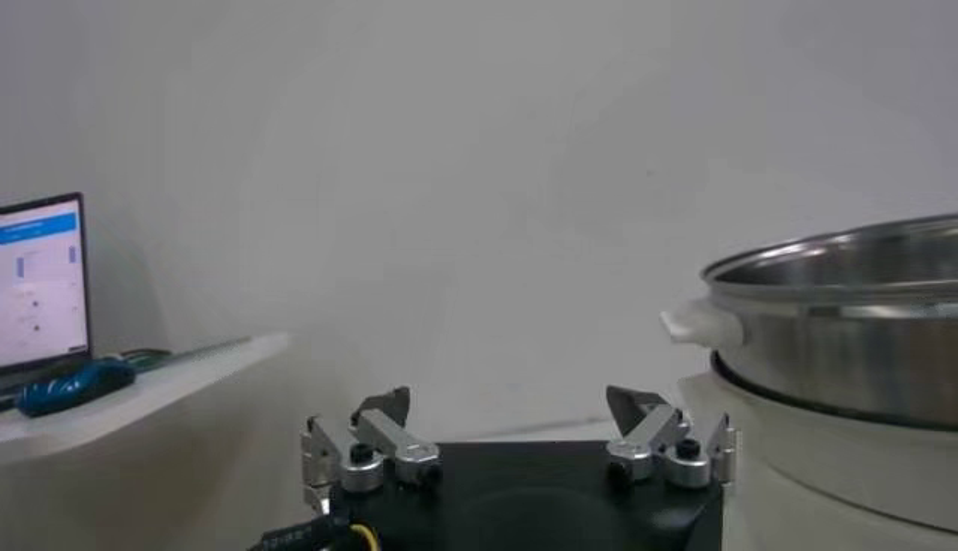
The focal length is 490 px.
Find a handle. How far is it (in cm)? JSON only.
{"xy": [699, 324], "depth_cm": 34.4}
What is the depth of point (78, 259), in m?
0.697
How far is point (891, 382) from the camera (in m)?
0.247
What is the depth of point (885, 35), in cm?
60.0
